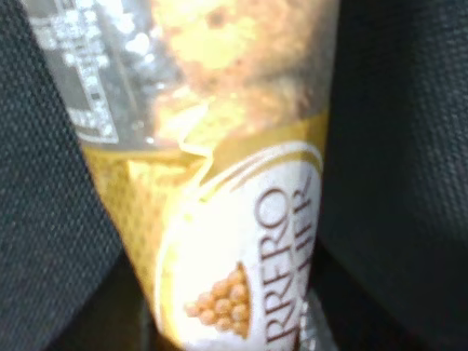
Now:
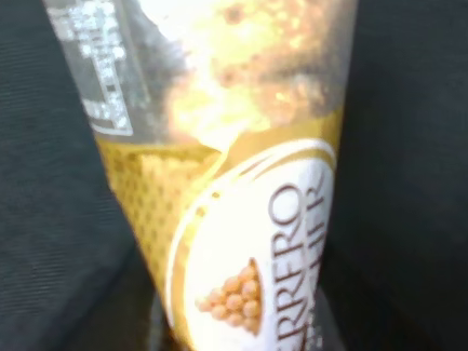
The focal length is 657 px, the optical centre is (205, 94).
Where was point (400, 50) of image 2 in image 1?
out of view
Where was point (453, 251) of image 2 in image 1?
out of view
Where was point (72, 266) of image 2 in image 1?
out of view
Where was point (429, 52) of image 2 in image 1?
out of view
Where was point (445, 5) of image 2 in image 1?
out of view
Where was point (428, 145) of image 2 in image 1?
out of view
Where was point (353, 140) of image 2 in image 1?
out of view
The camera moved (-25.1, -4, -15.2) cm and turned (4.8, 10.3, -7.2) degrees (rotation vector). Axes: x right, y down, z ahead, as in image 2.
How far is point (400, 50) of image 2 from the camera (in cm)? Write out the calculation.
Same point in image 1: out of view, so can't triangulate
Estimated depth ≈ 28.2 cm
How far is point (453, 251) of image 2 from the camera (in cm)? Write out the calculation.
Same point in image 1: out of view, so can't triangulate
Estimated depth ≈ 30.5 cm
